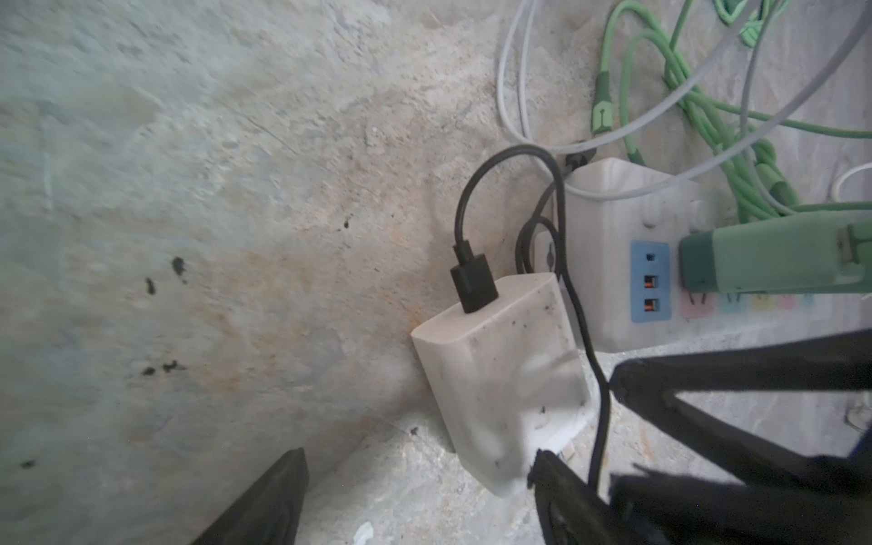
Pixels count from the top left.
Input: When listing objects in order starting from the image's left edge, does the power strip at (625,235) come before or after the gripper?
Output: after
Input: In a copy of this image mirrored left-to-right, is the black plug at (473,279) to the left or right of the power strip at (625,235)?
Output: right
